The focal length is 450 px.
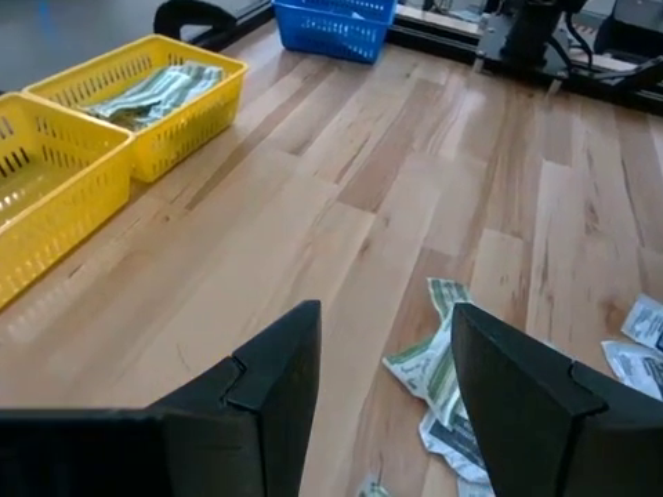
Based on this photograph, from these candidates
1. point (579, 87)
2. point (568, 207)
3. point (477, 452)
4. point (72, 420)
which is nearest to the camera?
point (72, 420)

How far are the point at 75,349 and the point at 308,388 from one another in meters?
0.23

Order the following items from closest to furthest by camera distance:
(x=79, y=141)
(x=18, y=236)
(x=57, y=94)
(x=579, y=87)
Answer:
(x=18, y=236), (x=79, y=141), (x=57, y=94), (x=579, y=87)

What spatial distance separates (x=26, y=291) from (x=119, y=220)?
3.19 inches

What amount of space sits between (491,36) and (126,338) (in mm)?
628

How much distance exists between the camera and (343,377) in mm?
268

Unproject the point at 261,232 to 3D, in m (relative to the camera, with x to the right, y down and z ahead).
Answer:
(-0.054, -0.012, 0.353)

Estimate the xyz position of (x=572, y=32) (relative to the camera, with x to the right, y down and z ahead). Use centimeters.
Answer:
(33.2, -29.8, 60.1)

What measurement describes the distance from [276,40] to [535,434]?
65.3 cm

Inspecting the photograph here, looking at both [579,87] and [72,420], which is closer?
[72,420]

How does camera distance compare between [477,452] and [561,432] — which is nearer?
[561,432]

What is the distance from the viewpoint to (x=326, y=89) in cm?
54.1

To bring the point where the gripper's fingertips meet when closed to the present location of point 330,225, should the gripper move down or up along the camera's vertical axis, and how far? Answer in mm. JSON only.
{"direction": "up", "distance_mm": 39}

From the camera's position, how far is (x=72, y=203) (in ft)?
0.97

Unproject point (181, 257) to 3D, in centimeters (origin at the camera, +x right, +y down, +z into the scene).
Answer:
(-10.7, 0.7, 32.7)

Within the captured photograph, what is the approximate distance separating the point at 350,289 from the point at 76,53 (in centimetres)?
267.3

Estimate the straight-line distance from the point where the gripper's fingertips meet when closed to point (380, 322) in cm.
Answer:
19.4

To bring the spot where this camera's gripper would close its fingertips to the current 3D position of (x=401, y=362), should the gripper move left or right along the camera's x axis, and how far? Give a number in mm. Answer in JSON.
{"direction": "right", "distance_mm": 29}

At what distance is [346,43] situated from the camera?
0.58 m

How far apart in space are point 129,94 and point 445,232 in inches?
12.34

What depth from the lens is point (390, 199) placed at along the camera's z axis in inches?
15.73

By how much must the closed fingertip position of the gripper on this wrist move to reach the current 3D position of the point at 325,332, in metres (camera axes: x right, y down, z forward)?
(-0.019, 0.034, 0.182)

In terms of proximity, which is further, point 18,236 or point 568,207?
point 568,207

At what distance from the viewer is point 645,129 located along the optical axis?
0.56 metres

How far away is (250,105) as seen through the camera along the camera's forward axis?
49.1 cm

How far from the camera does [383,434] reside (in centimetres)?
24.4

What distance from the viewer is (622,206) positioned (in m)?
0.43
